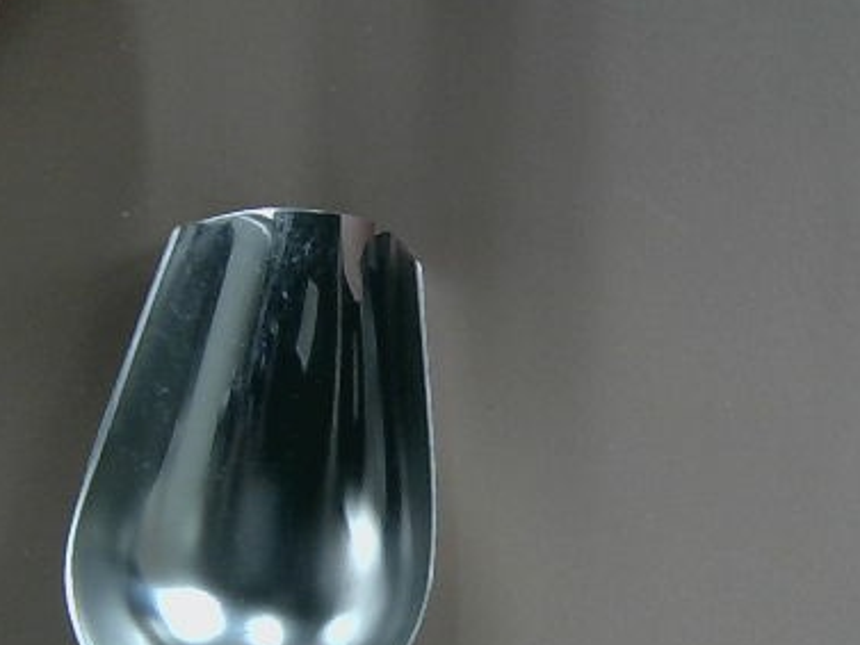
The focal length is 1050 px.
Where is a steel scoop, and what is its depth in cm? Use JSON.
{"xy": [256, 520], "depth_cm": 28.7}
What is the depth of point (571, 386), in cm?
31.8
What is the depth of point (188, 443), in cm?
28.8
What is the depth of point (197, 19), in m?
0.31
